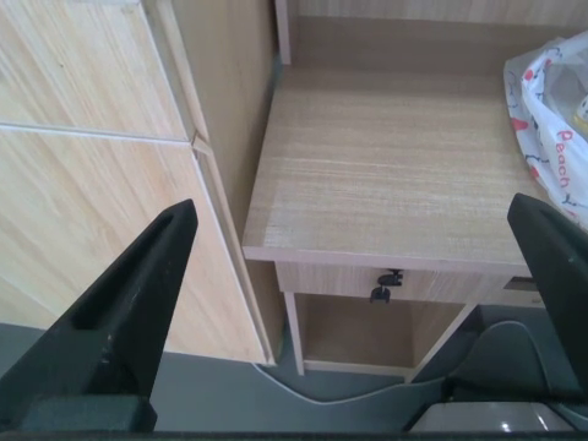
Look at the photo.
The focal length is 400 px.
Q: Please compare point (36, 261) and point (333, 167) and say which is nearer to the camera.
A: point (333, 167)
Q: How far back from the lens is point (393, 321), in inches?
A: 38.9 inches
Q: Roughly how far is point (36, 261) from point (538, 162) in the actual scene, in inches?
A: 29.1 inches
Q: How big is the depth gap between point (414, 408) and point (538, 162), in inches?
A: 20.3 inches
